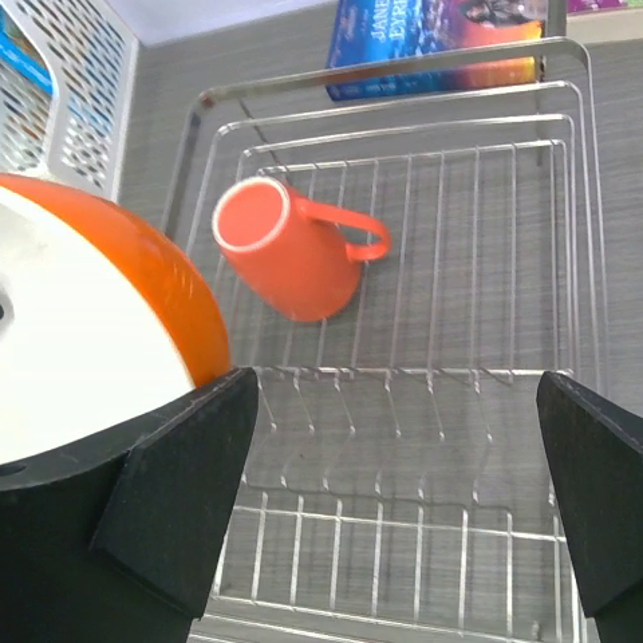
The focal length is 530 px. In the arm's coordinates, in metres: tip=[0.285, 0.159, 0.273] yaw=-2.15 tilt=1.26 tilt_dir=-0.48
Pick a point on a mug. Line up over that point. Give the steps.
Mug: at (290, 256)
Going straight down, the gripper lands at: (503, 470)
Offset right in the image ≈ -0.118 m
Offset up in the image ≈ 0.129 m
Image right, in the arm's axes = (cos(yaw), sin(yaw)) = (cos(-2.15), sin(-2.15)) = (-0.547, -0.837)
Image up, in the arm's axes = (-sin(yaw), cos(yaw)) = (0.837, -0.547)
Move = offset right × image right + offset up × image up = -0.118 × (-0.547, -0.837) + 0.129 × (0.837, -0.547) = (0.173, 0.028) m
Target = tip + move = (0.285, 0.159) + (0.173, 0.028) = (0.458, 0.187) m
Length of the move = √(0.173² + 0.028²) = 0.175 m
Lined up before the move (within 0.02 m)? 0.175 ≥ 0.02, so no
